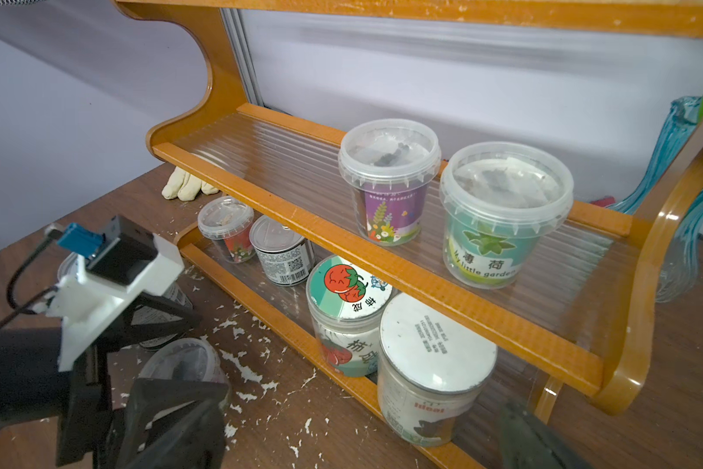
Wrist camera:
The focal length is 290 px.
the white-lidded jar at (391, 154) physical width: 60mm
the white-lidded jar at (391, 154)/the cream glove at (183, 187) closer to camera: the white-lidded jar
